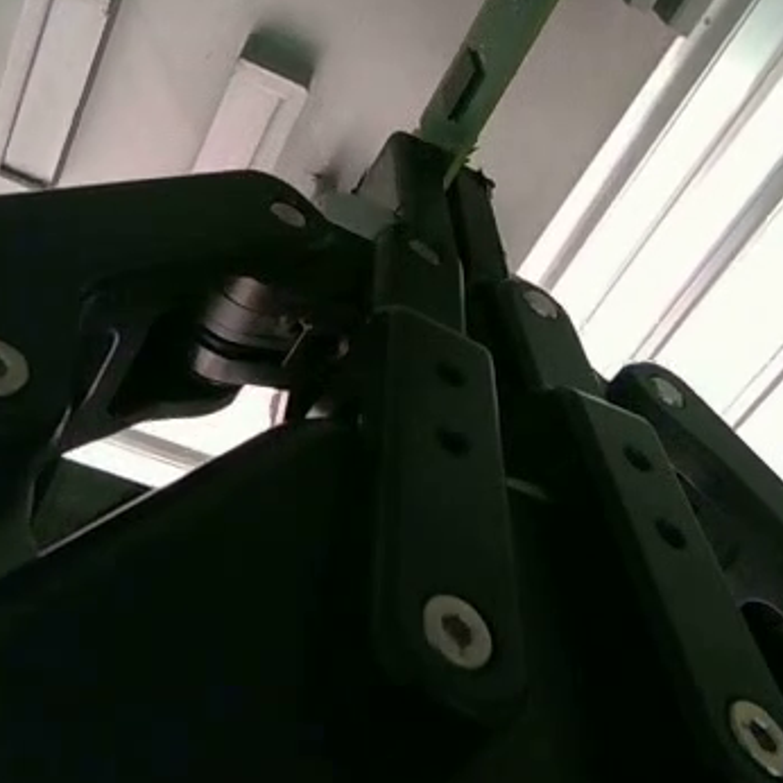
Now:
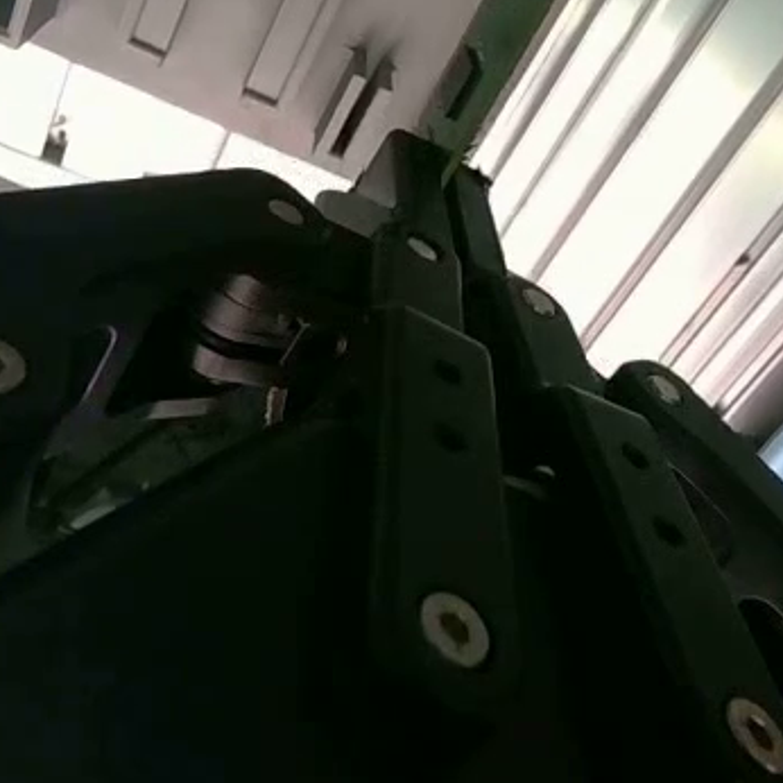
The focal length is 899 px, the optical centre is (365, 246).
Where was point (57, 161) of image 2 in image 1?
out of view
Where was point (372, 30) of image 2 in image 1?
[343, 144]
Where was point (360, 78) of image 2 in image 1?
hidden
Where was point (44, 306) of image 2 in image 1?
on the gripper
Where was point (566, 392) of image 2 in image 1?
on the gripper
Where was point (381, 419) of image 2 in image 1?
on the gripper
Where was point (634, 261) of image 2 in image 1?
hidden
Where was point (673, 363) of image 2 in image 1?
hidden
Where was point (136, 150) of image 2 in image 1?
hidden
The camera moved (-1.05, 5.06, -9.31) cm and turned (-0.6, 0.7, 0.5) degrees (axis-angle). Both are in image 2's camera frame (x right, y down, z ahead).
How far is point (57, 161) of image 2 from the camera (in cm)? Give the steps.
In image 1: out of view, so can't triangulate
Depth ≈ 35.4 cm
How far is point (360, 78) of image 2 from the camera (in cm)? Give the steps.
In image 1: hidden, so can't triangulate
Depth ≈ 30.2 cm
